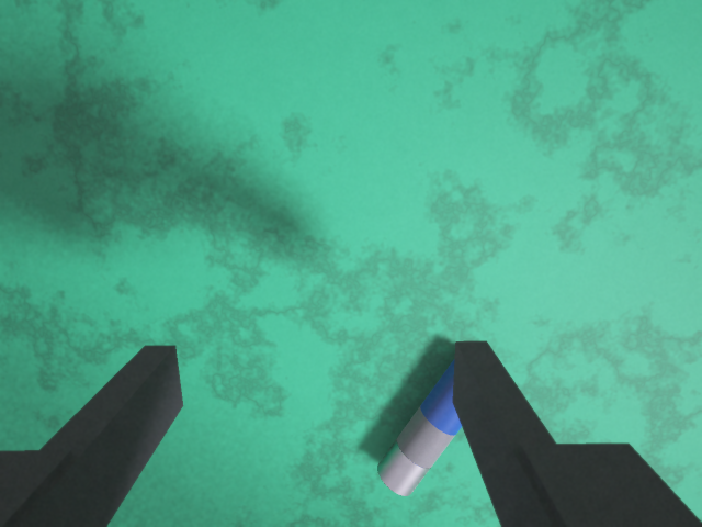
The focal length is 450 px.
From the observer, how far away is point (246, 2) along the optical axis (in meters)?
0.167

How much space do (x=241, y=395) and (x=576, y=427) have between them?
5.90 inches

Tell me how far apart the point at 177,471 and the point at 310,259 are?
0.400 feet

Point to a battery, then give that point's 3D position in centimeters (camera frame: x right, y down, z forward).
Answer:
(421, 439), at (2.9, 7.2, 18.4)

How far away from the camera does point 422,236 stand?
183 millimetres

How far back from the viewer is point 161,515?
217 millimetres

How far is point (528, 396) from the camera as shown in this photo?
0.196m

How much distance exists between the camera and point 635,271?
0.600 ft

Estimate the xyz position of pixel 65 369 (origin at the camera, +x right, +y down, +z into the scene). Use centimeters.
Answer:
(-12.9, 4.8, 20.2)

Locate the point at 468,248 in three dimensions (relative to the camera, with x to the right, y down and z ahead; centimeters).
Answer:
(4.8, -0.6, 18.4)

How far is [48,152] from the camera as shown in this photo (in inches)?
7.16

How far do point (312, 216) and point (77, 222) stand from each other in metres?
0.099

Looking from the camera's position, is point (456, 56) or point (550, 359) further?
point (550, 359)

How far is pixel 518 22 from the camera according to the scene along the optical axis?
16.5 cm

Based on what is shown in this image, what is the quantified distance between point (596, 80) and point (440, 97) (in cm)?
5.8

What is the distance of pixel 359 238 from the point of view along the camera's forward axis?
184 mm

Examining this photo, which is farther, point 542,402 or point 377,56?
point 542,402
